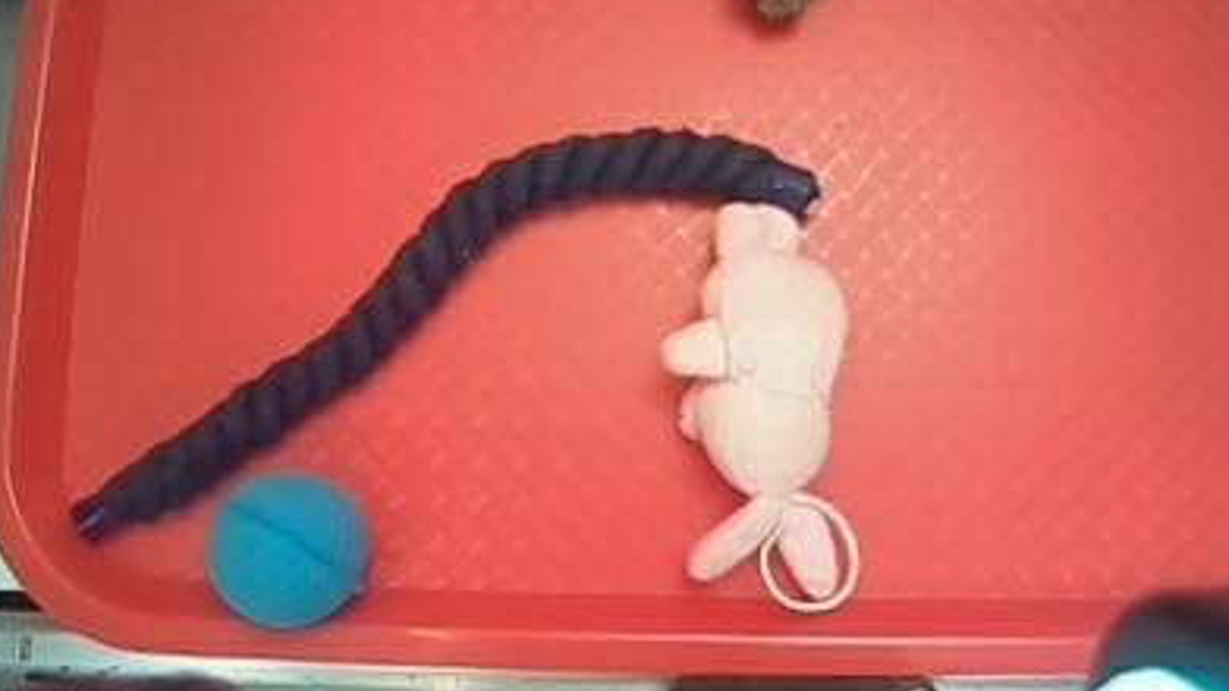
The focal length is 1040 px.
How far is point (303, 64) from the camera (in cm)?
31.2
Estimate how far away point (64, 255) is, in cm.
29.9
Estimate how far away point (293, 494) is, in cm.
26.2
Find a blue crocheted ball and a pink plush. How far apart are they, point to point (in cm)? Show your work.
Blue crocheted ball: at (287, 551), depth ~ 25.4 cm
Pink plush: at (765, 369), depth ~ 26.9 cm
Difference across the image ~ 12.7 cm
Depth difference = 26.9 - 25.4 = 1.5 cm
Total distance = sqrt(difference across the image**2 + depth difference**2) = sqrt(12.7**2 + 1.5**2) = 12.8 cm
